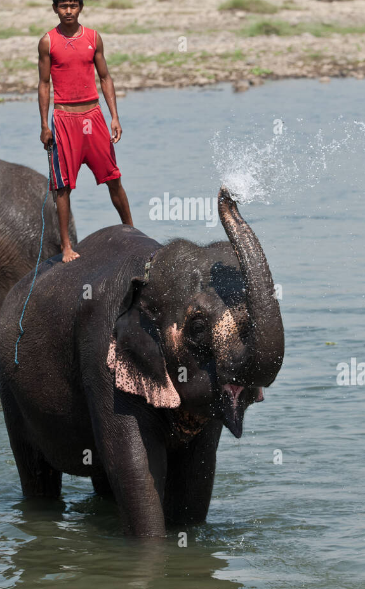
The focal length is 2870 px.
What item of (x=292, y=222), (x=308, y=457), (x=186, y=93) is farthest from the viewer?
(x=186, y=93)

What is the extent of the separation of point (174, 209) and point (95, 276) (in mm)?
16330

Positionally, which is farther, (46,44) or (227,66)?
(227,66)

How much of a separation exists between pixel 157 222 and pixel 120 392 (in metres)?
15.9

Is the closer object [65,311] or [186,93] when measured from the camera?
[65,311]

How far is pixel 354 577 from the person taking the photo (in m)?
13.2

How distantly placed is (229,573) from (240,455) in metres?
3.56

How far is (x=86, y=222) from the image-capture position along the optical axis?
28273 mm

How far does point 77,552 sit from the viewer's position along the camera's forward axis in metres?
13.9

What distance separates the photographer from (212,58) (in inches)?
1946

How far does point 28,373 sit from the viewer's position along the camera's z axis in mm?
13518

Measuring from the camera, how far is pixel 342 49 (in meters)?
51.2

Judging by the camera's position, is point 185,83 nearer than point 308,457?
No

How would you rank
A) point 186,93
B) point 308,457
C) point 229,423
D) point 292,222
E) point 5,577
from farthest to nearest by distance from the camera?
point 186,93, point 292,222, point 308,457, point 5,577, point 229,423

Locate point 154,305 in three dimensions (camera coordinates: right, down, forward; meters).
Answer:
(-0.12, 0.04, 11.95)

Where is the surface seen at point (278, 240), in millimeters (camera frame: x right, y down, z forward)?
(911, -513, 27292)

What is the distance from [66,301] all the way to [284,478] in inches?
123

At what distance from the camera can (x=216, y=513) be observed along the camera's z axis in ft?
48.9

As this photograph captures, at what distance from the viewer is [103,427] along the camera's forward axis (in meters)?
12.5

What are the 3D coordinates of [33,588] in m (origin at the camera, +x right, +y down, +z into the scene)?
(-0.68, 1.34, 13.18)

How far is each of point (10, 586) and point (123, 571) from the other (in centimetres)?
52

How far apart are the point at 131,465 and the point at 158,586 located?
798 millimetres

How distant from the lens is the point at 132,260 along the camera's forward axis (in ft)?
41.9
